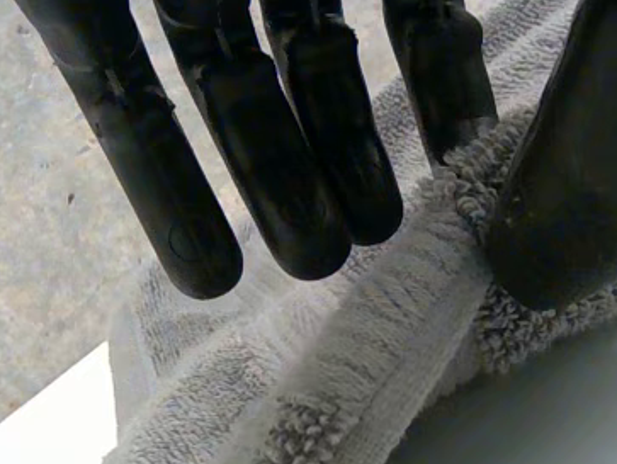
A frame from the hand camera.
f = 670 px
Need depth of pixel (383, 56) from the camera. Tell me briefly.
610 mm from the camera.
Estimate the true distance between pixel (135, 259) and pixel (96, 313). Tell me briefly.
Just about 51 mm.
Find the depth of pixel (135, 259). Answer in a sentence.
Its depth is about 543 mm.
Which is nearer to us in this shot, pixel (75, 169) or pixel (390, 50)? Tell me briefly.
Closer: pixel (75, 169)
Tell me if pixel (128, 269) is nearer to the camera than 800 mm. Return a boolean.
True
Depth of pixel (9, 274) from the viewer? Tell me briefly.
Depth: 516 mm.
depth of pixel (96, 313)
Tell me briefly.
Depth: 535 mm.
